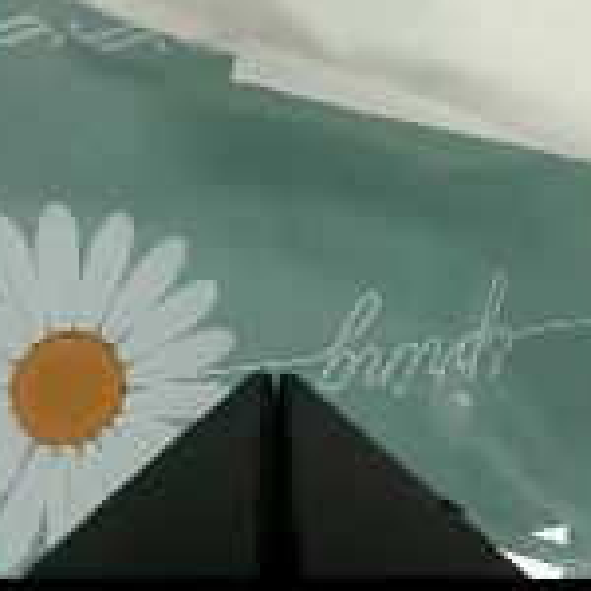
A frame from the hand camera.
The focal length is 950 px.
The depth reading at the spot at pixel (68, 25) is 11.5 in.
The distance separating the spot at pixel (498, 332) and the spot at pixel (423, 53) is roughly 4.7 in.
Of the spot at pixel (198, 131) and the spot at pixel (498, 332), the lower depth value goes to the spot at pixel (198, 131).
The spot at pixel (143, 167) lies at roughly 12.2 in from the camera.
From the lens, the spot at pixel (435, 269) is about 14.8 in away.
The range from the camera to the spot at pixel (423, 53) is 14.1 in.
